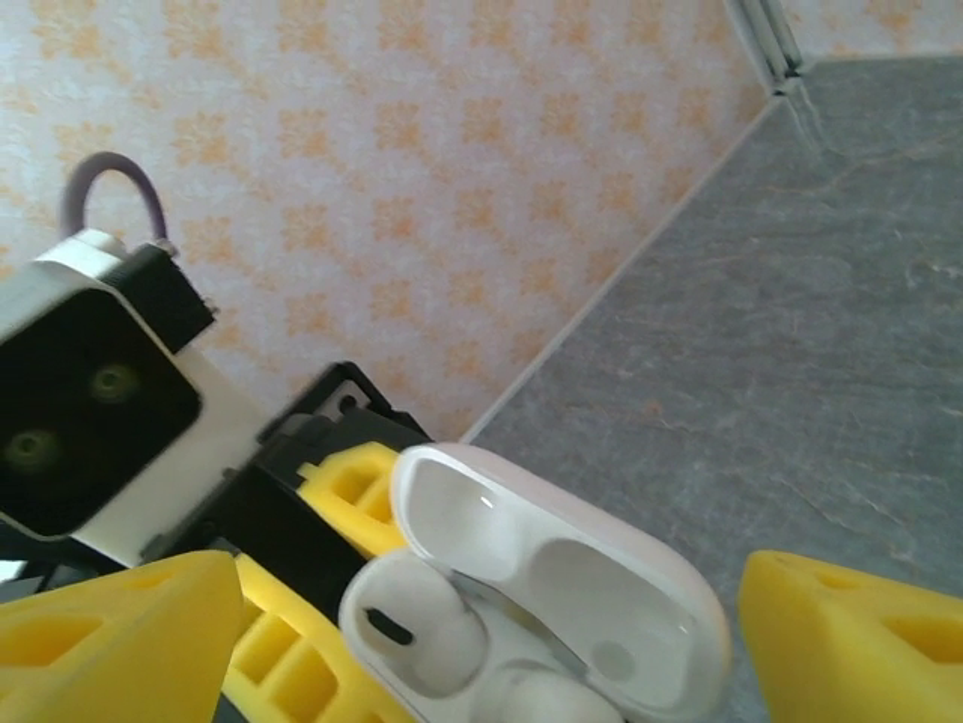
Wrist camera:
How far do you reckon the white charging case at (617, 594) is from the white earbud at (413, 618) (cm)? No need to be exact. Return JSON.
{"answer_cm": 4}
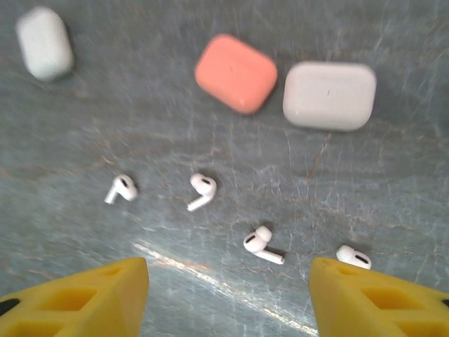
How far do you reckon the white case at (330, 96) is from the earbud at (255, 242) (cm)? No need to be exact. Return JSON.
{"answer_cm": 11}
